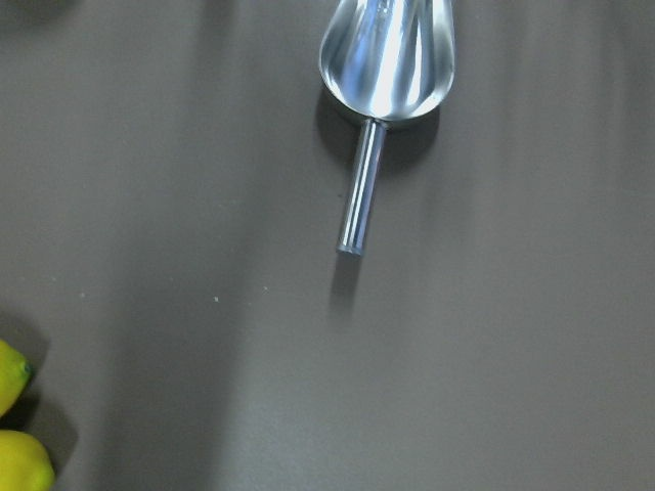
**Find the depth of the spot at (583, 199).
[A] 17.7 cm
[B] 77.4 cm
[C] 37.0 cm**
C

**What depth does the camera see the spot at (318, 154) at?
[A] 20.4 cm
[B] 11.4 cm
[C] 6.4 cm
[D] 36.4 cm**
D

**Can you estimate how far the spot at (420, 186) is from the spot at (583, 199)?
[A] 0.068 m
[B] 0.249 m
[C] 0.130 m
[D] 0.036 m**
C

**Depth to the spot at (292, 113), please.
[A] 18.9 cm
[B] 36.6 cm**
B

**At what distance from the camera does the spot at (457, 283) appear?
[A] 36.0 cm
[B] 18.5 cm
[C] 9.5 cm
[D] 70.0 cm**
A

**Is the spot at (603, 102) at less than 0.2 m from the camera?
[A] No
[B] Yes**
A

